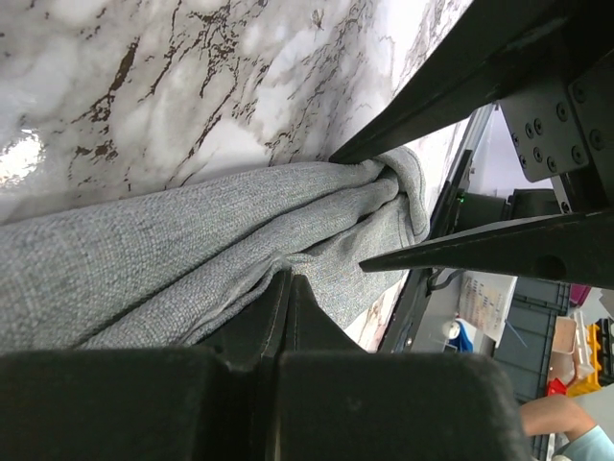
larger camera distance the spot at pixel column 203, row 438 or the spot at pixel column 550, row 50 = spot at pixel column 550, row 50
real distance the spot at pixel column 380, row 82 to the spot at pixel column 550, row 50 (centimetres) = 10.1
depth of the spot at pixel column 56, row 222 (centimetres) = 7.1
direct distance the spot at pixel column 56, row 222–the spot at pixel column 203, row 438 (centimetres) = 5.5
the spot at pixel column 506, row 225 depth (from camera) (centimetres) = 12.3
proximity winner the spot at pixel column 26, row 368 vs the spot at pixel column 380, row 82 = spot at pixel column 26, row 368
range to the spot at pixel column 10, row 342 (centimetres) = 6.6
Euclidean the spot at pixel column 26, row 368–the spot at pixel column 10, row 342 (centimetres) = 4.4
